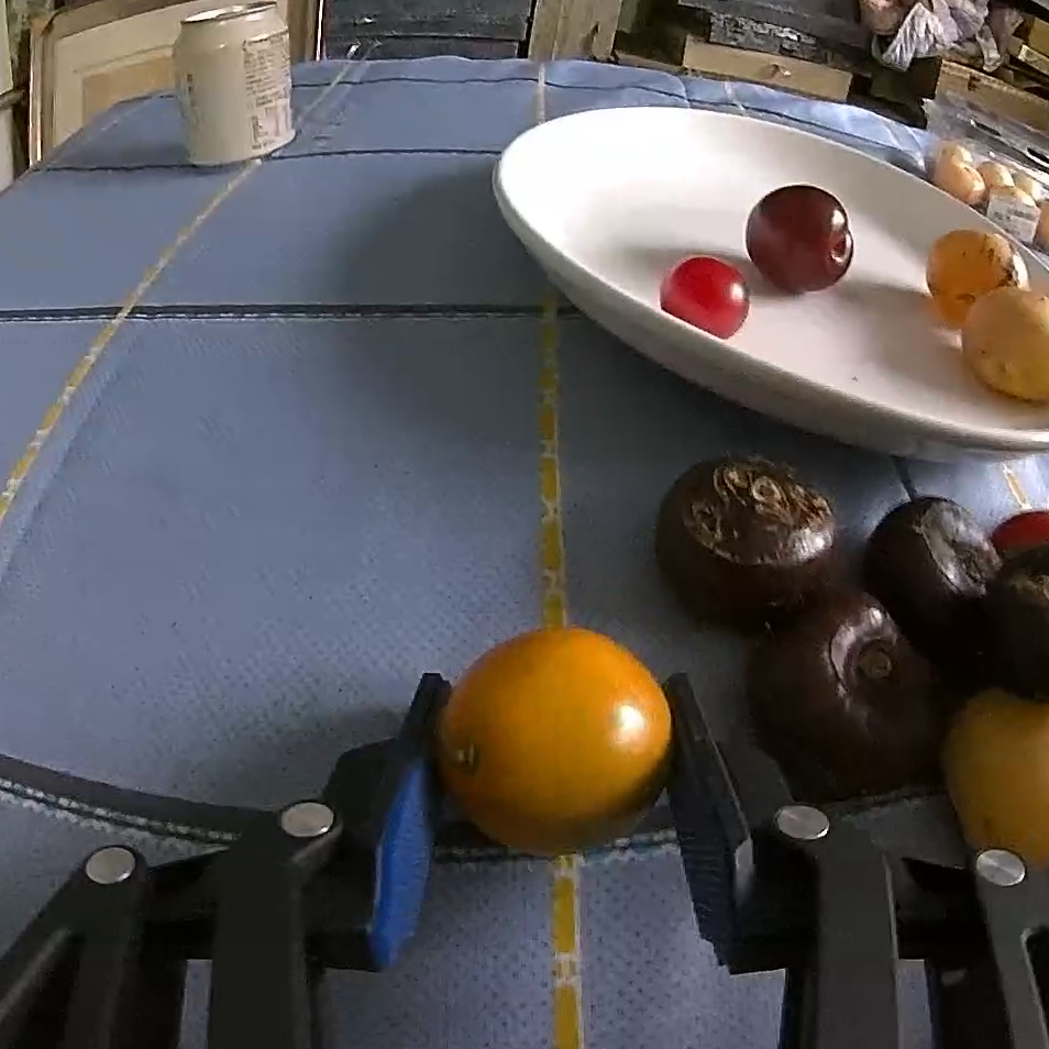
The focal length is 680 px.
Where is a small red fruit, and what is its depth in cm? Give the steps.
Position in the image: (704, 297)
Edges: (669, 273), (748, 313)
Apparent size = sqrt((748 - 669)**2 + (313 - 273)**2) = 89 px
Physical size ~ 2.6 cm
Depth = focal length * physical size / apparent size = 680 * 2.6 / 89 = 19.9 cm
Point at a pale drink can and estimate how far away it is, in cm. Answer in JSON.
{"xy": [233, 85], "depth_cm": 26.3}
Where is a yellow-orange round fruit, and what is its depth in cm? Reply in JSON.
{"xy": [555, 739], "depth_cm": 9.3}
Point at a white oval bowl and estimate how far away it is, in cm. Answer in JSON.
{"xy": [632, 203], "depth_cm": 26.7}
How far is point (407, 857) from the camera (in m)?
0.079
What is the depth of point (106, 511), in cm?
14.9
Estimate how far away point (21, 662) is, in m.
0.119
